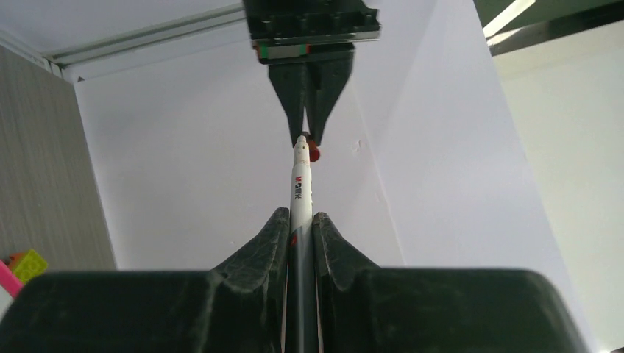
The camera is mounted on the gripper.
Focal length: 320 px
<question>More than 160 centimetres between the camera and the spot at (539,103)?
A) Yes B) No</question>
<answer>B) No</answer>
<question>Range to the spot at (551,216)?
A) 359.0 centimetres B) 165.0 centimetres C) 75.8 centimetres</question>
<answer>C) 75.8 centimetres</answer>
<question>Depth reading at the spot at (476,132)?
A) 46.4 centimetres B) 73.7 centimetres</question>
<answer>B) 73.7 centimetres</answer>
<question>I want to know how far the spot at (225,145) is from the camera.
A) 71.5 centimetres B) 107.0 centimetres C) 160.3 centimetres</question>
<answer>A) 71.5 centimetres</answer>
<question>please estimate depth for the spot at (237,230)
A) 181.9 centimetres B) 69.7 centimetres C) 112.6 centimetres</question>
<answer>B) 69.7 centimetres</answer>
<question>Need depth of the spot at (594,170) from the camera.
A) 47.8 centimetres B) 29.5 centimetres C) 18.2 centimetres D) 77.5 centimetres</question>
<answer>D) 77.5 centimetres</answer>
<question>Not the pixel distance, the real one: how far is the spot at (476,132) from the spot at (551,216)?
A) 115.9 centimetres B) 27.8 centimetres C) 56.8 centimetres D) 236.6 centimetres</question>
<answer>B) 27.8 centimetres</answer>
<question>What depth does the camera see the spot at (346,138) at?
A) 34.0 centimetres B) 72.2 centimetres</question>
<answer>B) 72.2 centimetres</answer>
